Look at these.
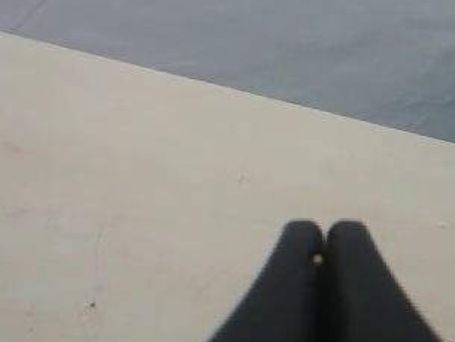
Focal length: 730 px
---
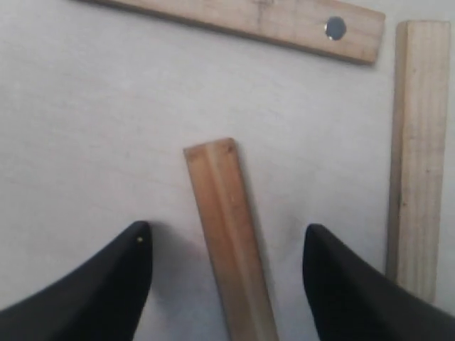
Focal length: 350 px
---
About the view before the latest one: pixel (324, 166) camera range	65.0 cm.
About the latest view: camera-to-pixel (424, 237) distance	14.5 cm.
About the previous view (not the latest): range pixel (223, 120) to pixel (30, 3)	28.8 cm.
